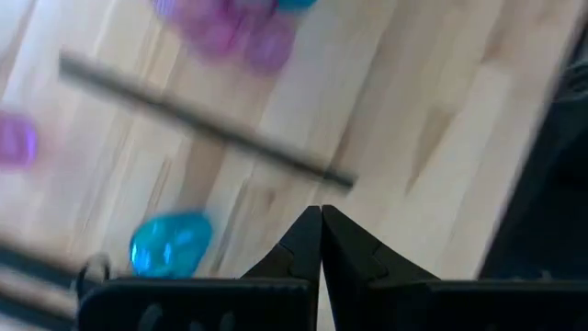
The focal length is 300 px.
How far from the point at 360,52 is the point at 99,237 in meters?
0.381

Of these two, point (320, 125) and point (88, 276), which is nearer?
point (320, 125)

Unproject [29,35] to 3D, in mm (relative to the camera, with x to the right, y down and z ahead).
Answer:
(-323, -161, 358)

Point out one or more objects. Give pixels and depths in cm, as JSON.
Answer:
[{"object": "lone teal vase", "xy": [172, 245], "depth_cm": 30.0}]

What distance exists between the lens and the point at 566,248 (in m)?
0.386

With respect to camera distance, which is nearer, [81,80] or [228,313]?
[228,313]

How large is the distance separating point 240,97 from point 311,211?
24.8cm

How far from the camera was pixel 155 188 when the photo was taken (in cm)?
36.5

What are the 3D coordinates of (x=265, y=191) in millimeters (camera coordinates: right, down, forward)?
(-37, 29, 368)

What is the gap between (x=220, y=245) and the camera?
0.369 meters

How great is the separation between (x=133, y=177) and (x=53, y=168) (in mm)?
99

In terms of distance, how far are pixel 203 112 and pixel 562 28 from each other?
45.1cm

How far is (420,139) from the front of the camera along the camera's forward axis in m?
0.370

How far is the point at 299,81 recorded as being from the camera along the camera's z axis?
0.321m

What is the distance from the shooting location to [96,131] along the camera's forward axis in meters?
0.362

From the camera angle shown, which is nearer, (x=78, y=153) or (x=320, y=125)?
(x=320, y=125)

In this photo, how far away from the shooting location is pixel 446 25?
0.366 meters

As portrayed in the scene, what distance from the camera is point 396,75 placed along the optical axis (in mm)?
367
